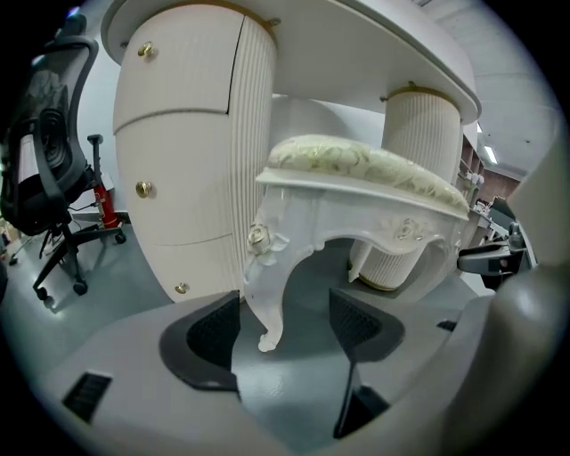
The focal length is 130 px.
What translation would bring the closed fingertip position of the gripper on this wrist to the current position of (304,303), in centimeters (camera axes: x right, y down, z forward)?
(5.1, 19.2, 28.2)

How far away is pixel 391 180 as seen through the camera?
0.321ft

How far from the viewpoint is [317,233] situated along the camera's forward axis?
0.118m

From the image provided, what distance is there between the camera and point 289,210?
0.343 feet

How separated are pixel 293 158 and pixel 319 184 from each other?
0.093ft

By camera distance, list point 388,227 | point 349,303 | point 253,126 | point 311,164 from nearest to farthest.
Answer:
point 349,303 → point 311,164 → point 388,227 → point 253,126

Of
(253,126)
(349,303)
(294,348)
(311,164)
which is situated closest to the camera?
(349,303)

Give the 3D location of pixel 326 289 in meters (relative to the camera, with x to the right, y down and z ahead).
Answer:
(0.146, 0.226, 0.448)

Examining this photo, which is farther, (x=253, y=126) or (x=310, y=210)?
(x=253, y=126)

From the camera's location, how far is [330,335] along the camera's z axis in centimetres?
30.1

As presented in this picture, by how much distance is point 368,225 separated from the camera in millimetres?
119

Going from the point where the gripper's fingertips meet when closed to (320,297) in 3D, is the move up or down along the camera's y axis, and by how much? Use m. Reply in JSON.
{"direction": "down", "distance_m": 0.188}

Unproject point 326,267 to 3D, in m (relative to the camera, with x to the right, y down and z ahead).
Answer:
(0.174, 0.177, 0.550)

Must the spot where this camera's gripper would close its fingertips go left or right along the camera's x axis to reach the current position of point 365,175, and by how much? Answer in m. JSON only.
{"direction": "right", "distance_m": 0.058}

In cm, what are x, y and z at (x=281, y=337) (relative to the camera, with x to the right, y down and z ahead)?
(-1.0, 28.9, 29.2)

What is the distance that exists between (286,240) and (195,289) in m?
0.283

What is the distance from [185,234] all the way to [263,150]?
22.1 cm

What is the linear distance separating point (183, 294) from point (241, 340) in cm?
18.6

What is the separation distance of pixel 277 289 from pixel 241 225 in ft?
0.529

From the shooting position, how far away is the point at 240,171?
0.223 meters

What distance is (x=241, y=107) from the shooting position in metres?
0.173

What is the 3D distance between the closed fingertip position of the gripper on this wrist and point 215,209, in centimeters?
18.4

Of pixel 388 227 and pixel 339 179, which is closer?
pixel 339 179

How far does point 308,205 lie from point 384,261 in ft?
1.586

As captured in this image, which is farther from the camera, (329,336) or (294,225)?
(329,336)

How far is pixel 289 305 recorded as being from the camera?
0.380 metres

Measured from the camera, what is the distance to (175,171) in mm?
154
